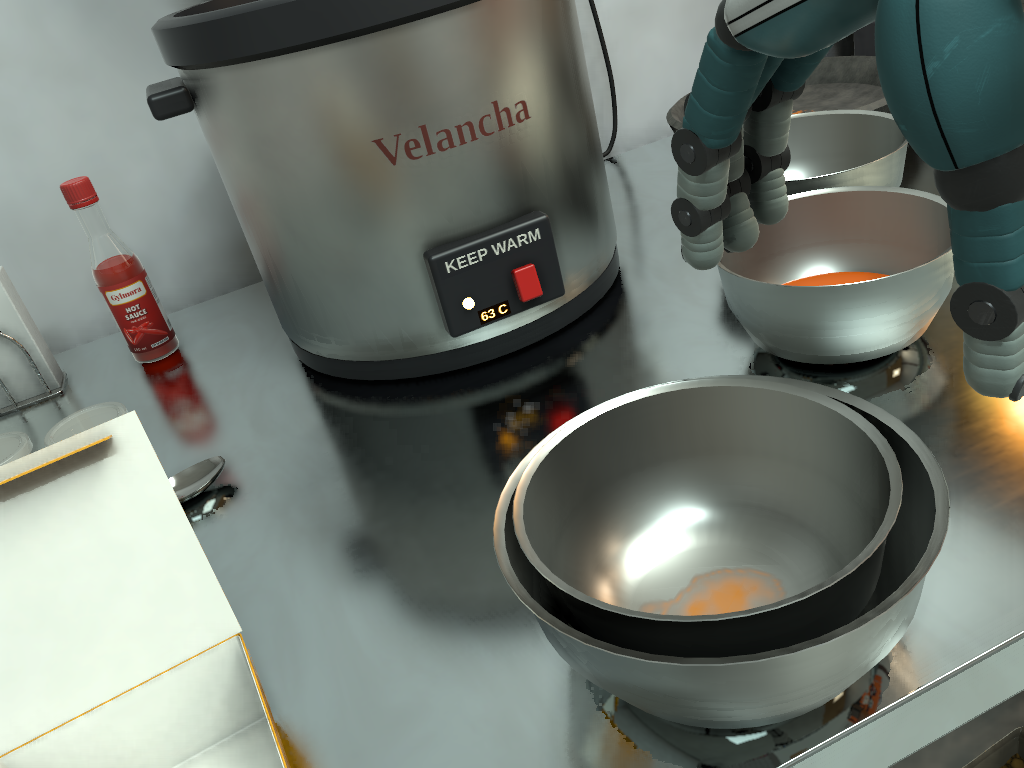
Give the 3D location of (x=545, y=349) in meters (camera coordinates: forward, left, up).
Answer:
(0.712, -0.027, 0.028)

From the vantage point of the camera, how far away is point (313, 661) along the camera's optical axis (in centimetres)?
46.9

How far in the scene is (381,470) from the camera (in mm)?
614

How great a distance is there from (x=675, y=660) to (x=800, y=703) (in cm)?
5.8

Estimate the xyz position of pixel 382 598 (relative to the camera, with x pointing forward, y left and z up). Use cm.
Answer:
(49.9, 7.4, -12.3)

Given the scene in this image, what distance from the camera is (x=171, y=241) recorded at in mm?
1004

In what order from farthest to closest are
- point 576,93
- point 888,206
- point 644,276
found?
1. point 644,276
2. point 576,93
3. point 888,206

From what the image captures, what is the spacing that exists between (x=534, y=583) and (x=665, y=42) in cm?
90.9

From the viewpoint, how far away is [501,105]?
0.63m

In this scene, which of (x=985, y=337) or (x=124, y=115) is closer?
(x=985, y=337)

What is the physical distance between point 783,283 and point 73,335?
79.0 cm

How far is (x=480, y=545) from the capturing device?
1.704ft

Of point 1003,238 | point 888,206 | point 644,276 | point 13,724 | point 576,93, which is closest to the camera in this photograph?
point 1003,238

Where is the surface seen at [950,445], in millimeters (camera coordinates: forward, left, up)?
(499, -251, -35)

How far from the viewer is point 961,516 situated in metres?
0.45

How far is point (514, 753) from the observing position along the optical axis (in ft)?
1.28

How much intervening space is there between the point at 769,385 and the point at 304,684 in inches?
11.28

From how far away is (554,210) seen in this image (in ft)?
2.26

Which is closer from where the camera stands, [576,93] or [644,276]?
[576,93]

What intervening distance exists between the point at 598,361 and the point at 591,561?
0.814ft

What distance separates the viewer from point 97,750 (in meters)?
0.41

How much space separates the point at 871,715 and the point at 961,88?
0.28 meters

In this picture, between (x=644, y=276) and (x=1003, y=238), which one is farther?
(x=644, y=276)
